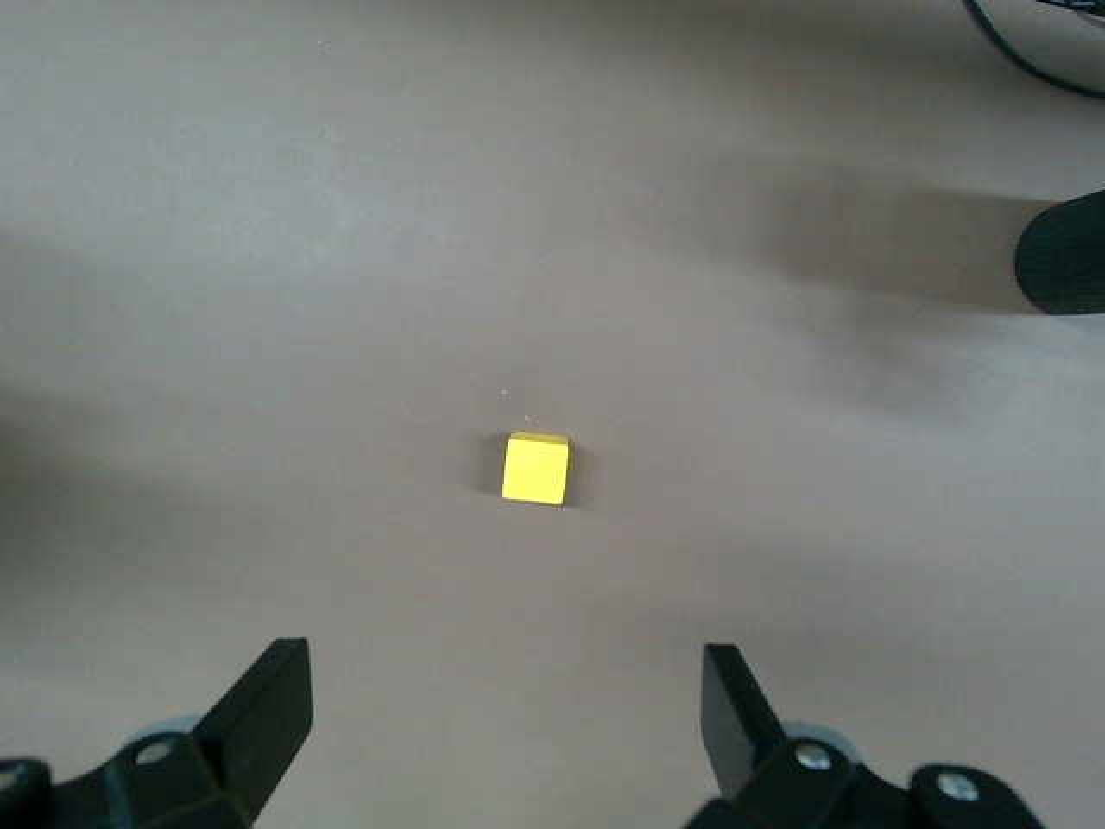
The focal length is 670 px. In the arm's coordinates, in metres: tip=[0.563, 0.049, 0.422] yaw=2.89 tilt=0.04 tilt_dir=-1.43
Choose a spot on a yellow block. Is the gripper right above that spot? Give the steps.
Yellow block: at (536, 475)
Where the gripper would land: (546, 456)
Gap right in the image ≈ -0.009 m
Gap up in the image ≈ -0.016 m
Image right, in the arm's axes = (cos(yaw), sin(yaw)) = (cos(2.89), sin(2.89)) = (-0.969, 0.249)
Image up, in the arm's axes = (-sin(yaw), cos(yaw)) = (-0.249, -0.969)
Move = gap right × image right + gap up × image up = -0.009 × (-0.969, 0.249) + (-0.016) × (-0.249, -0.969) = (0.013, 0.013) m
Goal = tip + move = (0.563, 0.049) + (0.013, 0.013) = (0.576, 0.062) m
Length of the move = √(0.013² + 0.013²) = 0.018 m
Lined up (within 0.02 m)? 0.018 < 0.02, so yes
